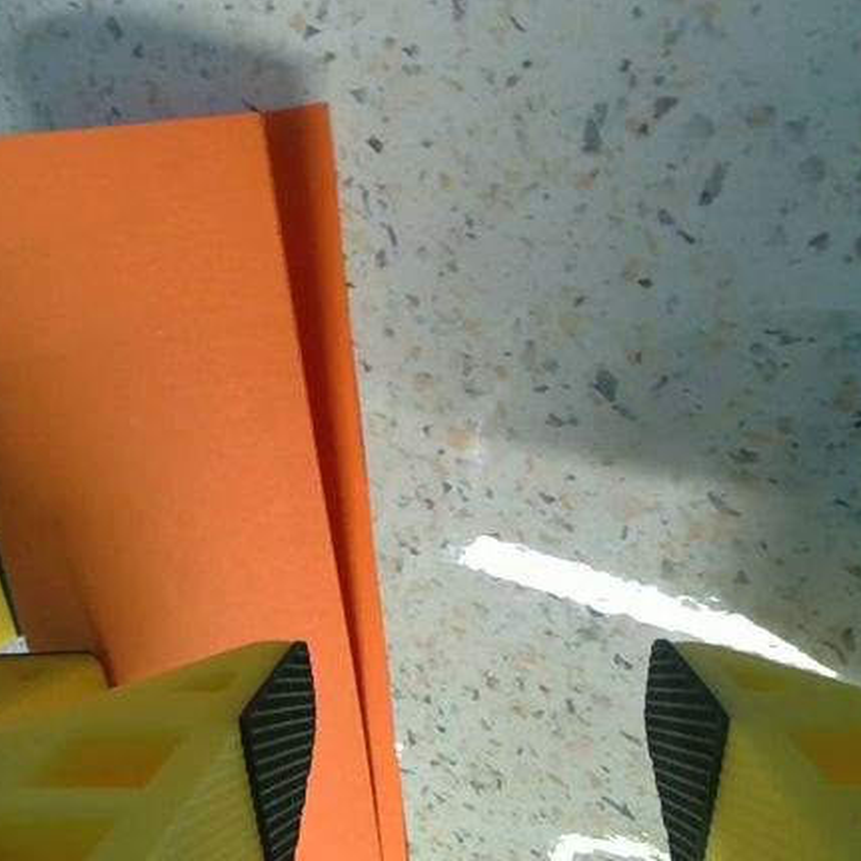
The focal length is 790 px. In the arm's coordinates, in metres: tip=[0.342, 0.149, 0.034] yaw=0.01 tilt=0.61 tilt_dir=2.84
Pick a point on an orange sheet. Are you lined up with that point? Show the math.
Orange sheet: pixel (126, 496)
Where the gripper would land if lowered straight down: (580, 584)
Error right in the picture ≈ -0.085 m
Error up in the picture ≈ 0.000 m
Picture right, in the arm's axes = (cos(yaw), sin(yaw)) = (cos(0.01), sin(0.01)) = (1.000, 0.010)
Picture up, in the arm's axes = (-sin(yaw), cos(yaw)) = (-0.010, 1.000)
Move = error right × picture right + error up × picture up = -0.085 × (1.000, 0.010) + 0.000 × (-0.010, 1.000) = (-0.085, -0.001) m
Target = tip + move = (0.342, 0.149) + (-0.085, -0.001) = (0.257, 0.148) m
Distance to move = √((-0.085)² + (-0.001)²) = 0.085 m
Lined up (within 0.02 m)? 0.085 ≥ 0.02, so no
